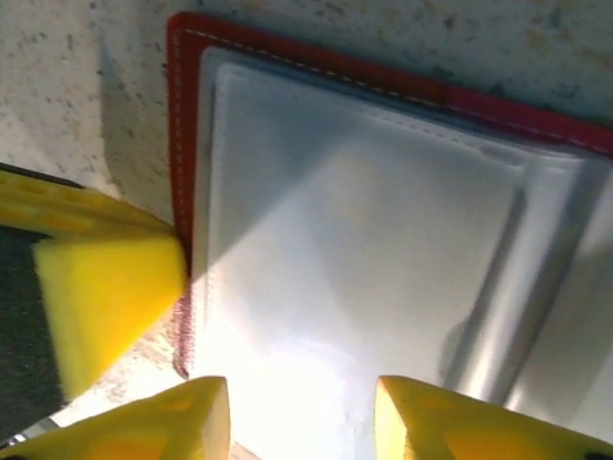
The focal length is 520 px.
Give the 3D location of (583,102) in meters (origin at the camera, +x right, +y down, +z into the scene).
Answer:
(0.038, -0.018, 0.071)

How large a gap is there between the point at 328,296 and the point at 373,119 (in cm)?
3.9

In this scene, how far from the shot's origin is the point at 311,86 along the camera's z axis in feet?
0.296

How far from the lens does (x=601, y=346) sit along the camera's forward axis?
8.3 centimetres

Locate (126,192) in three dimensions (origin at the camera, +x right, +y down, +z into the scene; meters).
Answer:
(-0.050, -0.010, 0.141)

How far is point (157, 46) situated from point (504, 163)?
0.256 ft

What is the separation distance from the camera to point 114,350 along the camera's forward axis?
111 millimetres

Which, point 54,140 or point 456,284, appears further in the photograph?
point 54,140

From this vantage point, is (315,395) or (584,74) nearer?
(584,74)

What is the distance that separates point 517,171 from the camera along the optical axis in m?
0.078

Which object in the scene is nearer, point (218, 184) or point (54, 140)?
point (218, 184)

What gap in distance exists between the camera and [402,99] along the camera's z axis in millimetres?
85

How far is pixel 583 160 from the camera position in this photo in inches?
2.89

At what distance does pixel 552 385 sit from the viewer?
0.090 meters

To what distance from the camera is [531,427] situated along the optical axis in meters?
0.071

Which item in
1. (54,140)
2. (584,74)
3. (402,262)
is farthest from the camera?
(54,140)

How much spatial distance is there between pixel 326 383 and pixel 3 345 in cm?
6.7

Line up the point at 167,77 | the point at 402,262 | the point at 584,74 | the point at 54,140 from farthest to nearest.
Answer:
the point at 54,140
the point at 167,77
the point at 402,262
the point at 584,74

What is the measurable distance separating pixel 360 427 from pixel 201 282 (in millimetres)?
51

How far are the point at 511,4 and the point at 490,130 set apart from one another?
18 mm

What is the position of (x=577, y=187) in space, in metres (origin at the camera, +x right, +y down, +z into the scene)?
(0.040, -0.006, 0.076)

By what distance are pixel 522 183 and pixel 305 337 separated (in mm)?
58

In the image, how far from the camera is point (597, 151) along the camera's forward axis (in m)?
0.072
